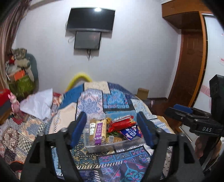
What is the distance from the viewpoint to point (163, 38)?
1.369 metres

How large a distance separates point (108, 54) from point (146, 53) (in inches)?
28.82

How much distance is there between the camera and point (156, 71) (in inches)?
65.67

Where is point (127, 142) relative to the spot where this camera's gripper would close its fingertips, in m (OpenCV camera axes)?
(0.056, 0.161, 0.146)

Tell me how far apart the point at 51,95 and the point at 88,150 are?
0.757 m

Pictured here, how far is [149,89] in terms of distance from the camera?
183.2 cm

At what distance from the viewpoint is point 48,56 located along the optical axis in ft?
3.546

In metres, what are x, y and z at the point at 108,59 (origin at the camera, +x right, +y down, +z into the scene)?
(-0.065, -0.512, 1.362)

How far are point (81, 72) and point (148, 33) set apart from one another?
1.430 meters

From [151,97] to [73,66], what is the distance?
184.1 centimetres

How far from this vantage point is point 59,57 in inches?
45.30

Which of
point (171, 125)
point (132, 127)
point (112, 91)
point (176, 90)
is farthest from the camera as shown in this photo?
point (176, 90)

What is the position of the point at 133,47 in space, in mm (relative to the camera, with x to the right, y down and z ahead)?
(372, -764, 1350)

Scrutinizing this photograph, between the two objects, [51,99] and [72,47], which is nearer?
[51,99]

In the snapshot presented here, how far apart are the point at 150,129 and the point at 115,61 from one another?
1.425m

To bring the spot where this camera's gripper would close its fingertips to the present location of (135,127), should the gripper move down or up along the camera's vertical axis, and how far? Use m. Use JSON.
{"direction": "down", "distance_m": 0.105}

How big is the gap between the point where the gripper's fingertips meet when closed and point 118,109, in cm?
46.4

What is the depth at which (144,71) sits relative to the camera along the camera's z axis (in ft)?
5.267

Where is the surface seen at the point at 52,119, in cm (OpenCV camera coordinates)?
(-34.5, 16.8, 39.2)

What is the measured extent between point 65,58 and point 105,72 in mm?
717

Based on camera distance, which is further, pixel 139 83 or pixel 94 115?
pixel 139 83

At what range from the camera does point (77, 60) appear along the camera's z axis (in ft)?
4.117

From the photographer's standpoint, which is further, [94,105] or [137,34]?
[137,34]

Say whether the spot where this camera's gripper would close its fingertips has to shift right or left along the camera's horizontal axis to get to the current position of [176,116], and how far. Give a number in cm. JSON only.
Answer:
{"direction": "right", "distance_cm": 11.2}

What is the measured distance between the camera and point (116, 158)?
9.84 inches

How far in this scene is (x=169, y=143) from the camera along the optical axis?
6.1 centimetres

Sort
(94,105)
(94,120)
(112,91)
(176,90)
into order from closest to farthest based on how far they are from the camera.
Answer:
(94,120) < (94,105) < (112,91) < (176,90)
